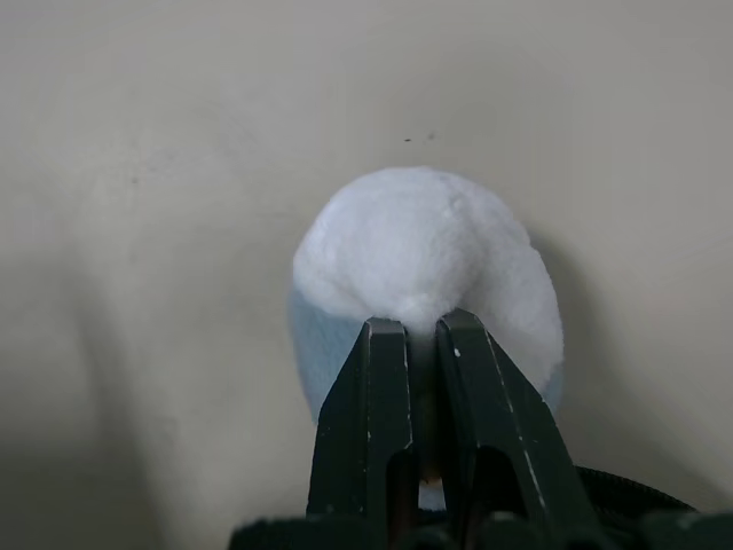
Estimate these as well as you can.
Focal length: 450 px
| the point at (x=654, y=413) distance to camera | 13.7 cm |
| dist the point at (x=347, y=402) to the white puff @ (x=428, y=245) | 3.8 cm |
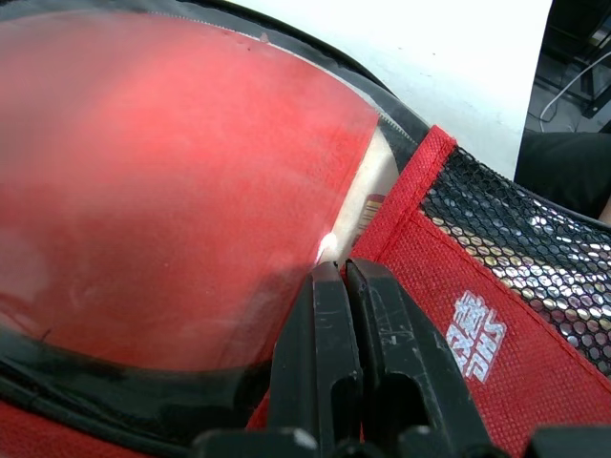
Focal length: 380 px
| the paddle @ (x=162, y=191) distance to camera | 10.3 cm |
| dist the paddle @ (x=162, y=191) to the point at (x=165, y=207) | 0.5 cm |
